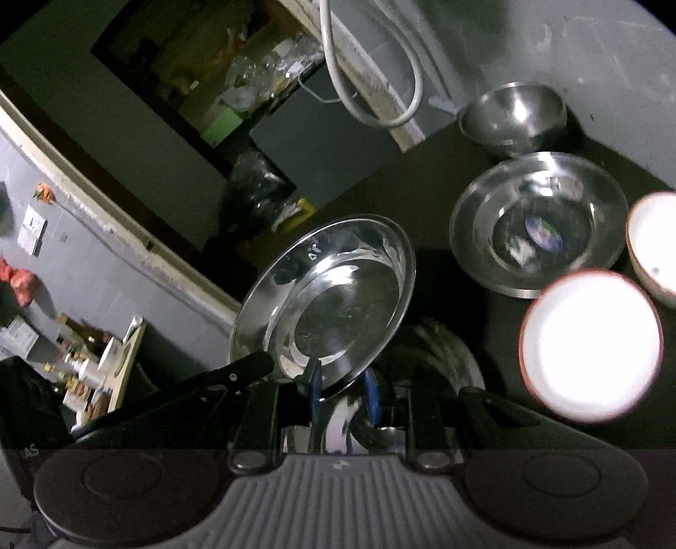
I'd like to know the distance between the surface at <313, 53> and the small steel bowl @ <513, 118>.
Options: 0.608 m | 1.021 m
1.021 m
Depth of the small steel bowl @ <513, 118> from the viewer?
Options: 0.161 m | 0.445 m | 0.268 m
0.268 m
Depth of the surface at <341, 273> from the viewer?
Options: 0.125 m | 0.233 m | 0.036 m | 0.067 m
0.233 m
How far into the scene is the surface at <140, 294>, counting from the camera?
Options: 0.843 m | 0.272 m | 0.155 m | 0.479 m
0.843 m
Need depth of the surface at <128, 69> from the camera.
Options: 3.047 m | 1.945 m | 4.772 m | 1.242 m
1.242 m
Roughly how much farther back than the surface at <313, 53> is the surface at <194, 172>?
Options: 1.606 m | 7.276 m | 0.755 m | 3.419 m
0.755 m
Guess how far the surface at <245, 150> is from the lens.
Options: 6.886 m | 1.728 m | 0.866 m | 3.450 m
1.728 m
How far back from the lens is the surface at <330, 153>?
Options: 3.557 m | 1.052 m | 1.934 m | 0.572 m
1.052 m
